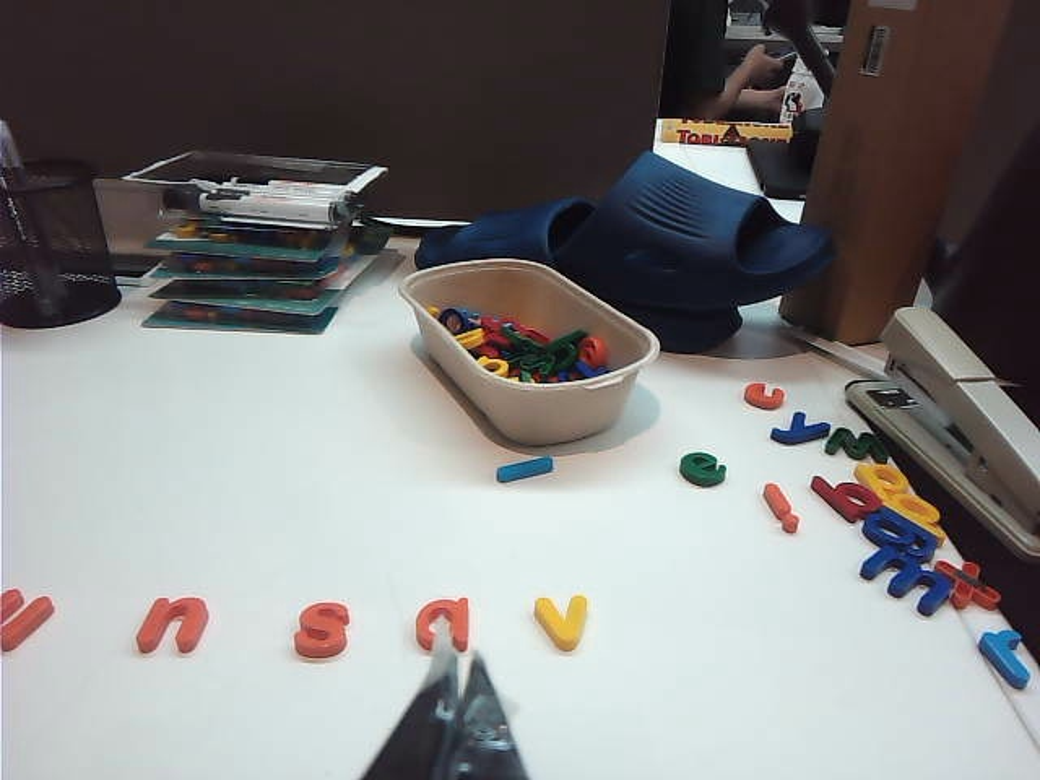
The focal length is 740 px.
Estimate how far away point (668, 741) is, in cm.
25.6
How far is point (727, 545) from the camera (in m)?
0.347
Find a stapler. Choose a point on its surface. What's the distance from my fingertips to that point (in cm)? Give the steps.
Where the fingertips would meet: pixel (460, 675), depth ~ 9.6 cm
Stapler: pixel (940, 405), depth ~ 40.1 cm
Forward = object depth - fingertip depth = 40.1 - 9.6 = 30.5 cm
Right of the fingertips ~ 23.1 cm
Down from the fingertips ~ -2.8 cm
Total distance = sqrt(forward**2 + right**2 + down**2) = sqrt(30.5**2 + 23.1**2 + (-2.8)**2) = 38.4 cm
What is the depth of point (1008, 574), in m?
0.333
